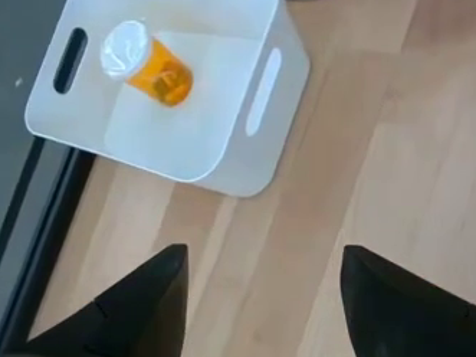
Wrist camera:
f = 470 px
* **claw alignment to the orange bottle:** Left: 65 mm, then up: 30 mm
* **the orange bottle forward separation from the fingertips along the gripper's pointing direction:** 254 mm
